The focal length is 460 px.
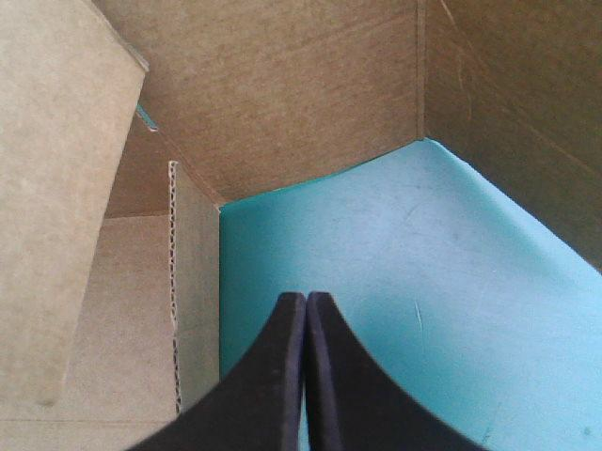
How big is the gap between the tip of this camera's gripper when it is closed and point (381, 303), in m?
0.093

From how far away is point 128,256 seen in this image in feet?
0.778

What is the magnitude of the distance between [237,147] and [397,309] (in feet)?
0.326

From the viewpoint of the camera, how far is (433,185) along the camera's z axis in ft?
0.699

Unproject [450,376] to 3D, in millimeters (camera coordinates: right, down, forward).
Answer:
(63, 72, 196)

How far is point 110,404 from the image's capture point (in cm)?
22.3

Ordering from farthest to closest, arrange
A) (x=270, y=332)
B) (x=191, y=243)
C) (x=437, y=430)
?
(x=191, y=243)
(x=270, y=332)
(x=437, y=430)

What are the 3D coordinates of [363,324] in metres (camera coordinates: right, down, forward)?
(0.028, 0.054, 0.207)

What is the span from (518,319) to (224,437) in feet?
0.552

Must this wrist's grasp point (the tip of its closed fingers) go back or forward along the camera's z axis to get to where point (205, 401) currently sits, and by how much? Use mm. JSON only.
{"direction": "back", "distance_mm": 51}

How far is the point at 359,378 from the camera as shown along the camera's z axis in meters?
0.080

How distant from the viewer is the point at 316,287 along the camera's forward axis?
215mm

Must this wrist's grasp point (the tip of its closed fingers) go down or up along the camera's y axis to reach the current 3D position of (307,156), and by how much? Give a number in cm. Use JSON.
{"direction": "up", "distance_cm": 5.3}

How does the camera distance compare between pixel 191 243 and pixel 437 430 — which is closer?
pixel 437 430

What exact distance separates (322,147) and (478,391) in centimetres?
12.1

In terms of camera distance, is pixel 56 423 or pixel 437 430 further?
pixel 56 423

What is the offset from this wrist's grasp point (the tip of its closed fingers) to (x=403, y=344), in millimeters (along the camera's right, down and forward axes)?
(43, 29, 80)

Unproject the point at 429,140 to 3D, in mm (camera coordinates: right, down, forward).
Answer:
(61, -30, 218)

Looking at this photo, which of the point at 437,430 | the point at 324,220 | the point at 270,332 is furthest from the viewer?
the point at 324,220

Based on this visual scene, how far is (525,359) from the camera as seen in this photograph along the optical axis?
7.54 inches

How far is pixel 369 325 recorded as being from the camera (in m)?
0.207

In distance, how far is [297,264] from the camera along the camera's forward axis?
21.9 centimetres

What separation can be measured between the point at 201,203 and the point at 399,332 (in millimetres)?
102

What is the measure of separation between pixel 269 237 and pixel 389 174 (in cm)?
6.5

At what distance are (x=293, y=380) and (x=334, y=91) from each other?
0.394ft

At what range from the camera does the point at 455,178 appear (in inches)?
8.32
